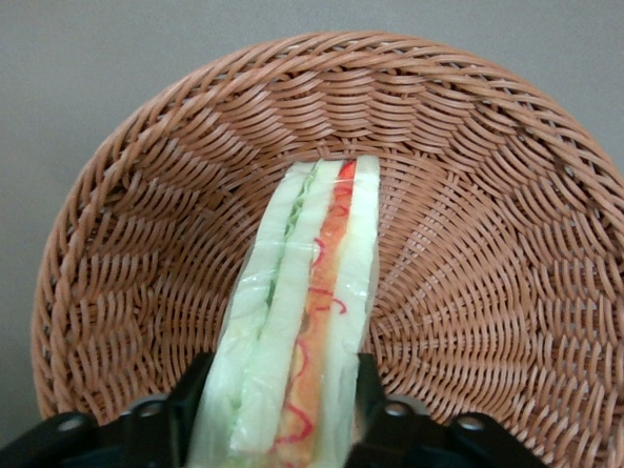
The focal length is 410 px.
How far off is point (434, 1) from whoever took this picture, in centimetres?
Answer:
Maybe 21.5 centimetres.
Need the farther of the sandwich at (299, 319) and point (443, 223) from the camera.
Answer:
Looks like point (443, 223).
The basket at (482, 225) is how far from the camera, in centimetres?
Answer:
21.9 centimetres or so.
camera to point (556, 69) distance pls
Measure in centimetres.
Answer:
Looks like 21.9 centimetres.
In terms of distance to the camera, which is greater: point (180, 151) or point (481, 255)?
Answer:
Point (481, 255), I'd say.
